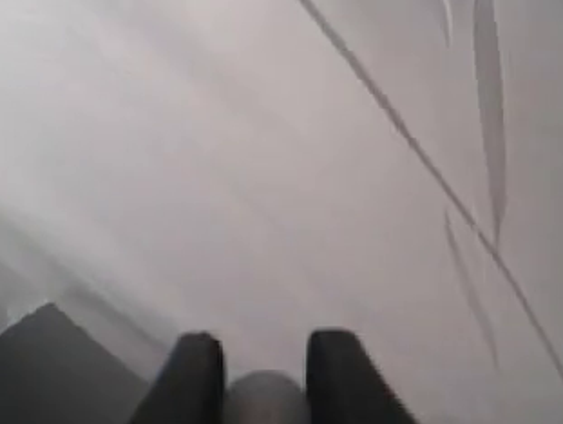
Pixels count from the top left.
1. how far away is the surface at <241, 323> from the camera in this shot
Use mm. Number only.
714
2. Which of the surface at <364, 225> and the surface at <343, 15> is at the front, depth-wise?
surface at <343, 15>
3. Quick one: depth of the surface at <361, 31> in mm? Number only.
498
